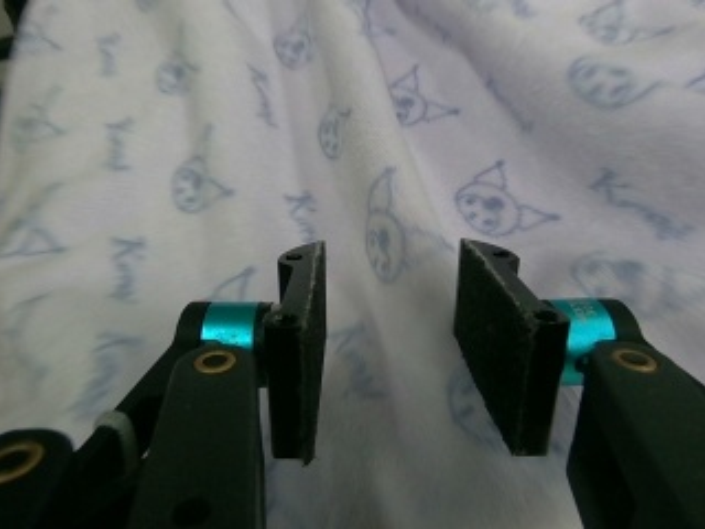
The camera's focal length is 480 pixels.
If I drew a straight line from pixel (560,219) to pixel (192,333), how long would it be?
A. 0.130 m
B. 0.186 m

A. 0.130 m

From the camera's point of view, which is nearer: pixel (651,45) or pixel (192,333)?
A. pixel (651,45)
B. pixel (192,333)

B. pixel (192,333)

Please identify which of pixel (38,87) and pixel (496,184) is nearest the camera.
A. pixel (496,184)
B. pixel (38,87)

A. pixel (496,184)

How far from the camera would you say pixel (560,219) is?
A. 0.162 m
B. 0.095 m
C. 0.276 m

A. 0.162 m

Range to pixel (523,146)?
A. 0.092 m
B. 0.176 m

B. 0.176 m

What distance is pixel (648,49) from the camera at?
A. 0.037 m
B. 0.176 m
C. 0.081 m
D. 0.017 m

B. 0.176 m

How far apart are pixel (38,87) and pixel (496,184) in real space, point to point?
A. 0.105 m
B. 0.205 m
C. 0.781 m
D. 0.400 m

B. 0.205 m

